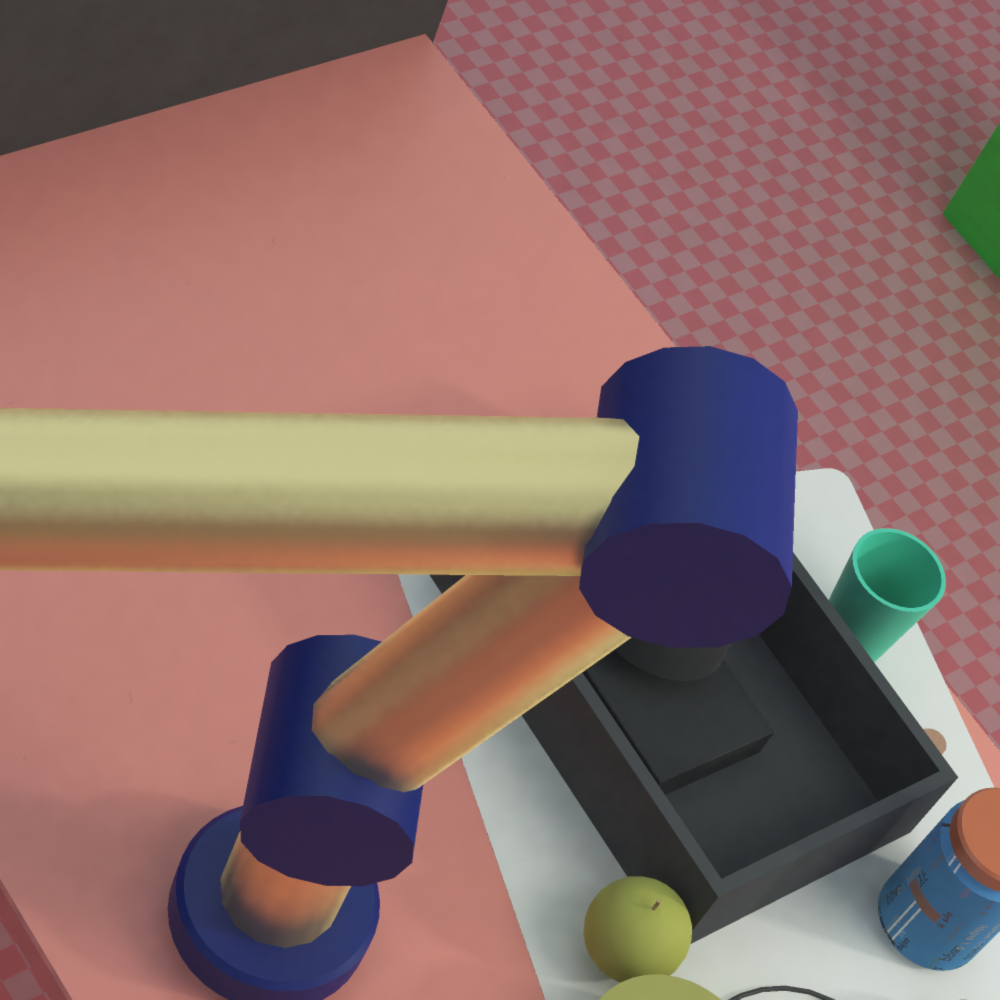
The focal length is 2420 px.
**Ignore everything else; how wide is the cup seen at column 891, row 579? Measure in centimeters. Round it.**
I'd put it at 8 centimeters.

